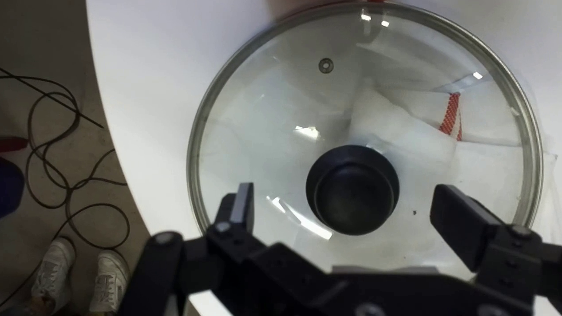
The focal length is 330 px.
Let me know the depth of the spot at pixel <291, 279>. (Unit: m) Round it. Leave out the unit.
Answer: 0.08
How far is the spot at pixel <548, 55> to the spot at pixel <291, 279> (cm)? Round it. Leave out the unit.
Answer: 25
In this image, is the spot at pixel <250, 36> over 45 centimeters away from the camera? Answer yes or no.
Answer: no
